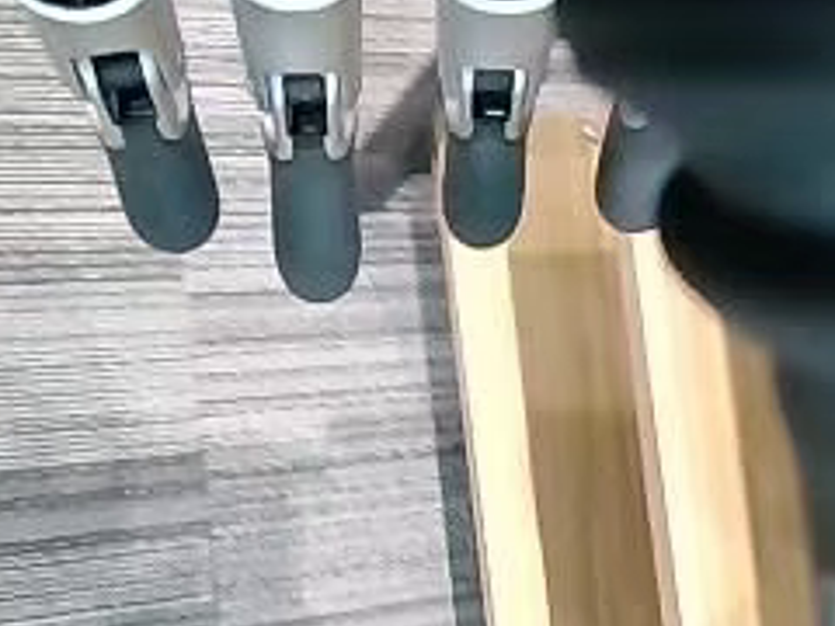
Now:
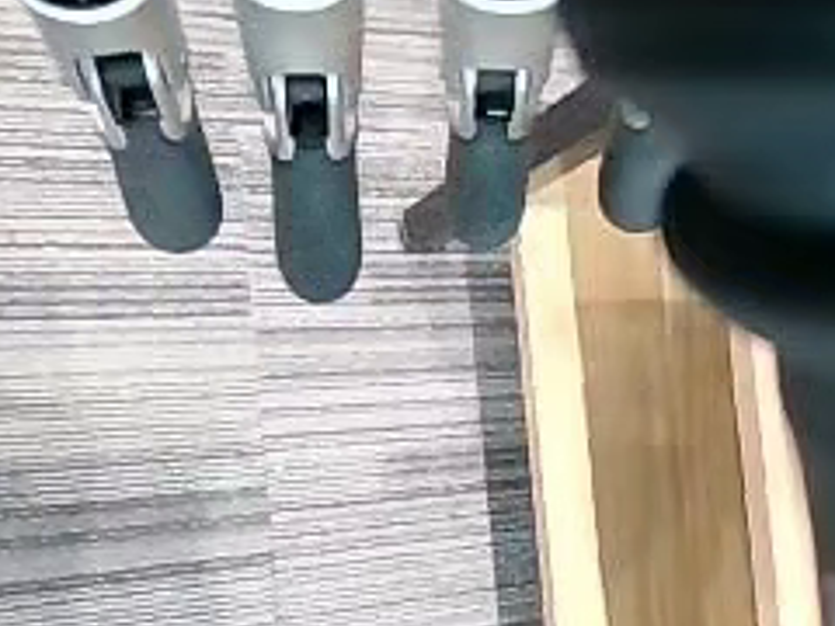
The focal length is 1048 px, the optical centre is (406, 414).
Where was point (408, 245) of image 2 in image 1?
hidden
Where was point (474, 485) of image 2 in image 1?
[424, 450]
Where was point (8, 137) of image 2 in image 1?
out of view
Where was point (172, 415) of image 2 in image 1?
[103, 381]
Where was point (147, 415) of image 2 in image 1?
[77, 382]
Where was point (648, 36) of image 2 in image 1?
on the gripper
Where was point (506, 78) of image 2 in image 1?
on the gripper
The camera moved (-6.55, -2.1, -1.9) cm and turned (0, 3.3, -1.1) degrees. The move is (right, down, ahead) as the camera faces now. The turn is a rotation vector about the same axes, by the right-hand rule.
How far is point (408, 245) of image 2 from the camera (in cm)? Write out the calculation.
Same point in image 1: hidden, so can't triangulate
Depth by eye ~ 61.7 cm
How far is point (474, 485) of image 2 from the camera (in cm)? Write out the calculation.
Same point in image 1: (424, 450)
Lens distortion: small
With the camera's turn undone = (424, 450) rotated by (0, -3.3, 1.1) degrees = (363, 450)
Disparity in x = 363 - 474 = -111 px
Pixels from centre = 363 - 406 = -43 px
Depth = (focal length * move right - pixels from centre * move ahead) / disparity = (1048 * (-6.55) - (-43) * (-1.9)) / (-111) = (-6864.4 - 81.7) / (-111) = -6946.1 / (-111) = 62.6 cm
